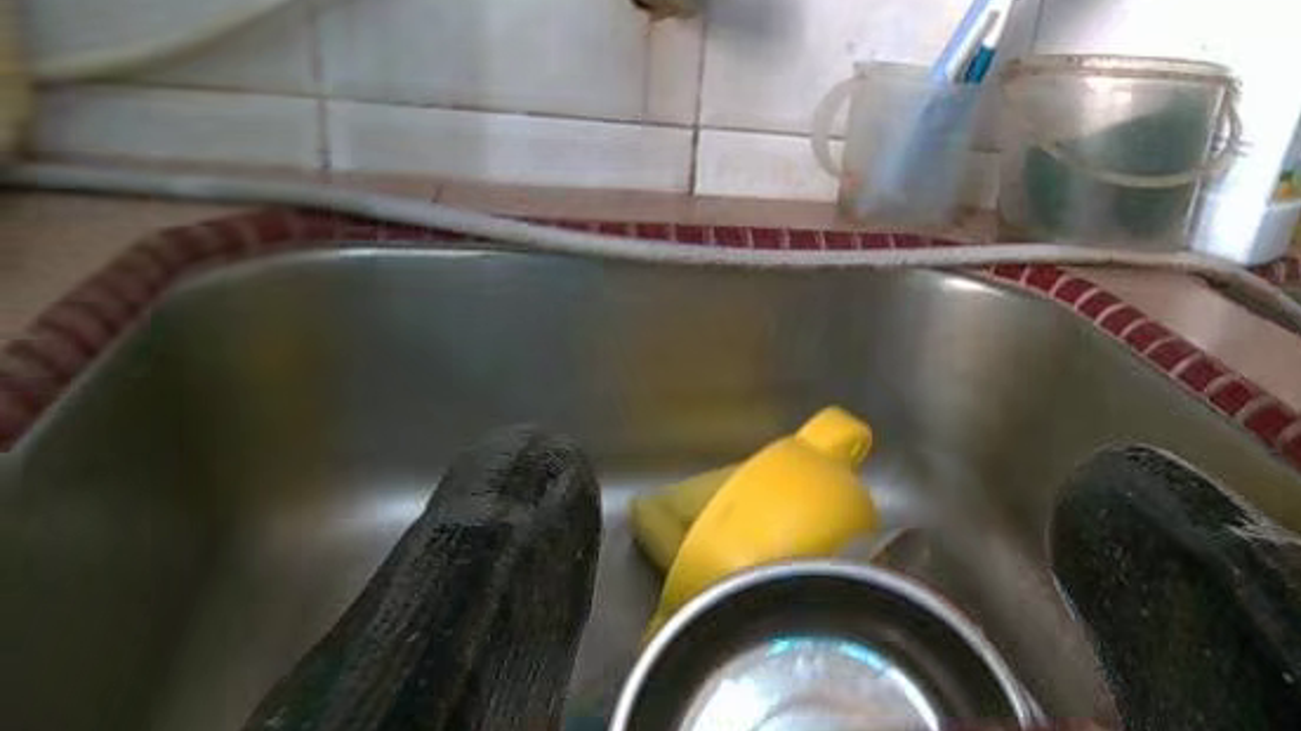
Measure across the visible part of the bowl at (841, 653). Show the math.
Physical size ≈ 12.8 cm
Edges: (627, 680), (983, 636)
Size in pixels = √((983 − 627)² + (680 − 636)²) = 359 px
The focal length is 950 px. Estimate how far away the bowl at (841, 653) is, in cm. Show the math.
Distance from the camera = focal length × physical size ÷ size in pixels = 950 × 12.8 ÷ 359 = 33.9 cm
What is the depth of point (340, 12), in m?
0.453
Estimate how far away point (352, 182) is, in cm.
47.2
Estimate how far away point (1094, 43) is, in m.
0.556
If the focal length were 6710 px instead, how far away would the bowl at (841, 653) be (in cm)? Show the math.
Distance from the camera = focal length × physical size ÷ size in pixels = 6710 × 12.8 ÷ 359 = 239.2 cm
